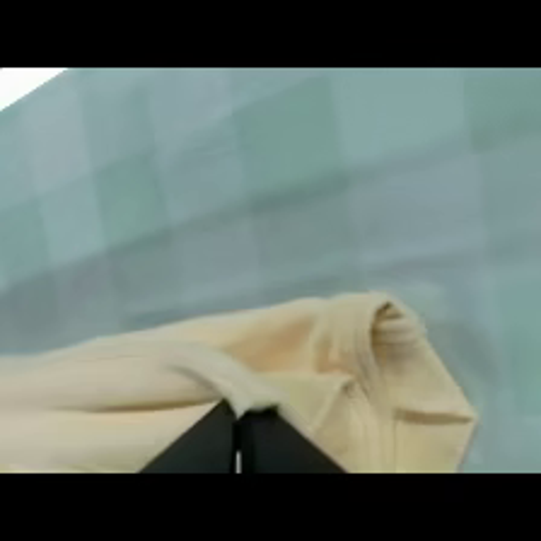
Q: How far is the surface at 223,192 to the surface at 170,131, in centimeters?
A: 3.4 centimeters
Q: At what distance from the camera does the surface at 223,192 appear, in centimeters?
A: 20.2 centimeters
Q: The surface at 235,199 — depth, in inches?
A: 7.9 inches
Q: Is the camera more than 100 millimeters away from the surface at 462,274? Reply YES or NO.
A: YES
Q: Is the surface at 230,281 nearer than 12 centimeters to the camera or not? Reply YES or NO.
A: NO
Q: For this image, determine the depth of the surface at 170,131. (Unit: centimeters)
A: 21.2 centimeters
